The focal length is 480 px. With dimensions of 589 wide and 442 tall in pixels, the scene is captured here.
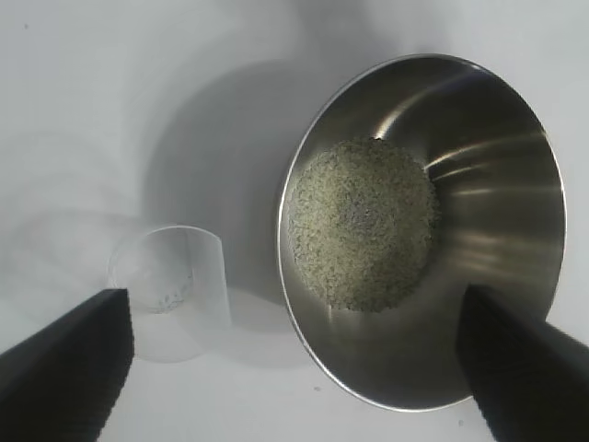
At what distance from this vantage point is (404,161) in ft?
1.16

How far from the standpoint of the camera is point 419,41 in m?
0.38

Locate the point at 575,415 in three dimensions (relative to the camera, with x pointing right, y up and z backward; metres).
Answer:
(0.044, -0.033, -0.077)

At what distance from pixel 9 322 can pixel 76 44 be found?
6.93 inches

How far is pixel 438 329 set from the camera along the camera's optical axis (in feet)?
1.09

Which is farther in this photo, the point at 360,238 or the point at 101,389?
the point at 360,238

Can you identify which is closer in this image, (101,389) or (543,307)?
(101,389)

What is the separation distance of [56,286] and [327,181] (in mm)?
190

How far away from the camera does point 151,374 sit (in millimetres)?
316

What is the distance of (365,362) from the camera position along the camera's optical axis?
1.016 feet

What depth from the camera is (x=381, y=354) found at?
1.051 feet

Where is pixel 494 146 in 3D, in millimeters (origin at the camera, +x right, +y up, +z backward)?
(128, 41, -316)

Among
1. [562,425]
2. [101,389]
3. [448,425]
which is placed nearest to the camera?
[562,425]

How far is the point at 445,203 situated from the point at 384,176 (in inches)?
2.00

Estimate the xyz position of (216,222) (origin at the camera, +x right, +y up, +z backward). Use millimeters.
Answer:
(-59, -10, -334)

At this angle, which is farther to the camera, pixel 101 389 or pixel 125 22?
pixel 125 22

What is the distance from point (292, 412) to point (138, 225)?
17.6 cm

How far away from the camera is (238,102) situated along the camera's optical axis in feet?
1.12

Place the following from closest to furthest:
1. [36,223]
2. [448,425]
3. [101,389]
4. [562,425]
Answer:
[562,425], [101,389], [36,223], [448,425]

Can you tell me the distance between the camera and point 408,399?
27.0cm

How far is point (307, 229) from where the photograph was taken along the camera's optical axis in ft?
1.12

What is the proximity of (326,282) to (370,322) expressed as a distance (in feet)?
0.14
